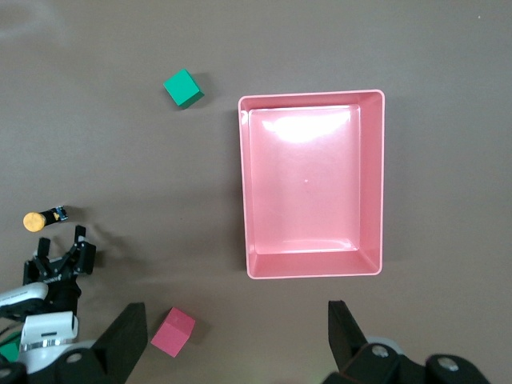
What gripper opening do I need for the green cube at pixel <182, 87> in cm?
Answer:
roughly 5.1 centimetres
